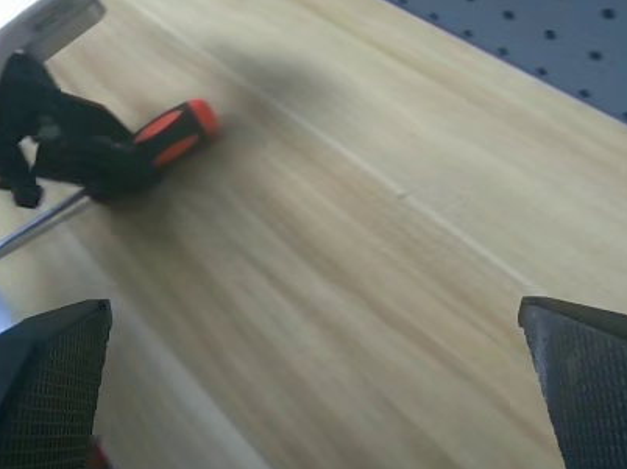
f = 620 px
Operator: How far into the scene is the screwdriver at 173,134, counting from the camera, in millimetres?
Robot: 340 mm or so.
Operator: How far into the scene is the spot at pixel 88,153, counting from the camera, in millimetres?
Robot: 303 mm or so.
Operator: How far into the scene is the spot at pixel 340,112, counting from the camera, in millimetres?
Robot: 357 mm or so.
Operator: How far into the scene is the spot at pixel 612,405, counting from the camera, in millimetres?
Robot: 82 mm or so.
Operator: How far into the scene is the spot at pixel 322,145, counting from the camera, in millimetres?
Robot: 347 mm or so.
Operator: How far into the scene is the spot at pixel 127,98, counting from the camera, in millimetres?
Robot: 397 mm or so.
